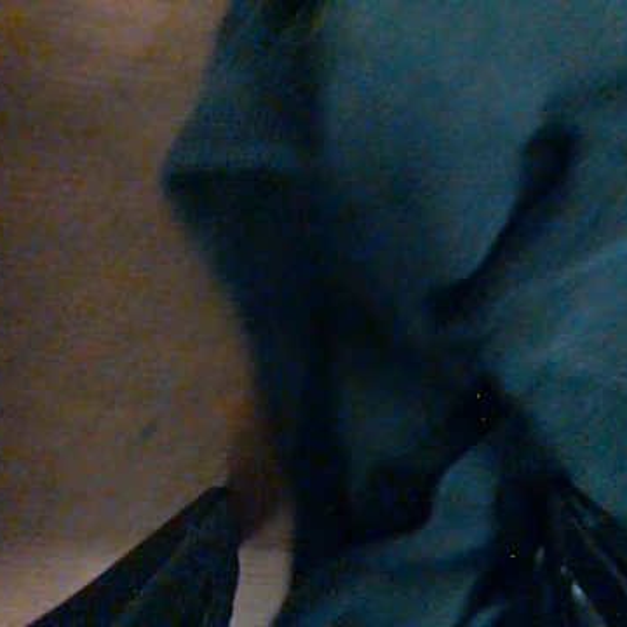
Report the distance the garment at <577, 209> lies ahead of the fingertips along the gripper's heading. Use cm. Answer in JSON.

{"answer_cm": 2.6}

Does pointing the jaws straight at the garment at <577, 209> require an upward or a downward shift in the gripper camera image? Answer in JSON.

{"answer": "up"}

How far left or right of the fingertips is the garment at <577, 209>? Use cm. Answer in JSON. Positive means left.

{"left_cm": -3.3}

